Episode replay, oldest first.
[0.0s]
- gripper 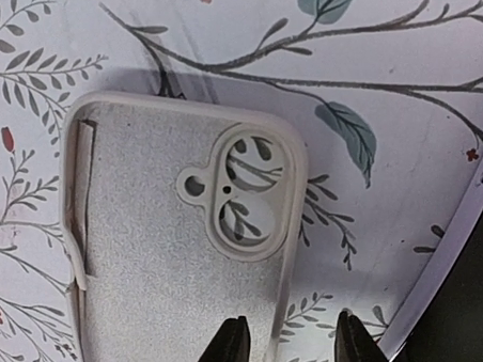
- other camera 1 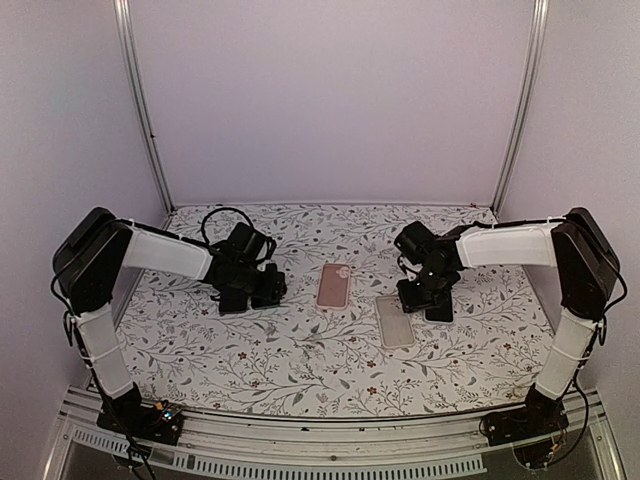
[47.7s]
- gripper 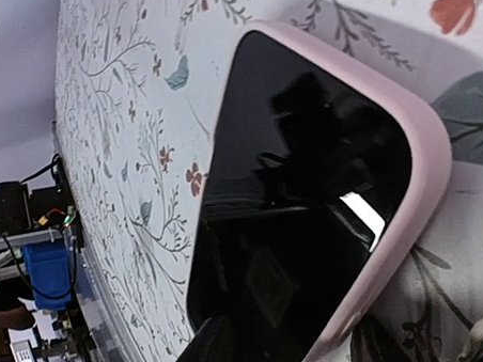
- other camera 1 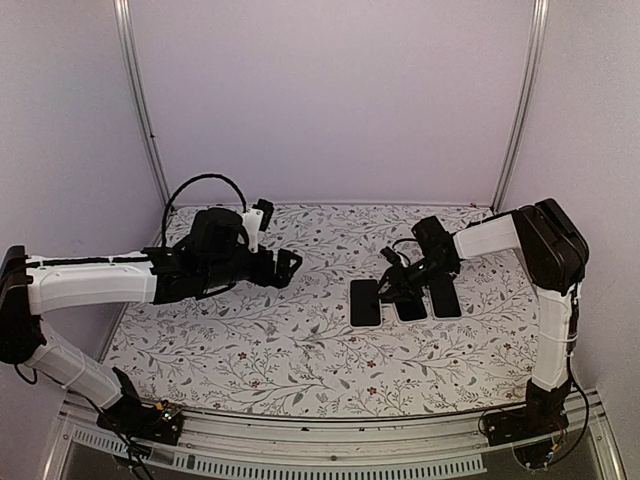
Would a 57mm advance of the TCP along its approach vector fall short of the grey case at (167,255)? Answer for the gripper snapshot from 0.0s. No
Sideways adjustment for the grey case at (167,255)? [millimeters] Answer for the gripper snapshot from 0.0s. left by 40
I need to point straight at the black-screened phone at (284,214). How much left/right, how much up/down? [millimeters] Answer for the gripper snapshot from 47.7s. left by 2, up by 32
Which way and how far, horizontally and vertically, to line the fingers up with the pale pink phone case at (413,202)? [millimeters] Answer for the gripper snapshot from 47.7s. right by 21, up by 52
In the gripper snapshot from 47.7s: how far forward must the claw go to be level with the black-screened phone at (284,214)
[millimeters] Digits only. 14
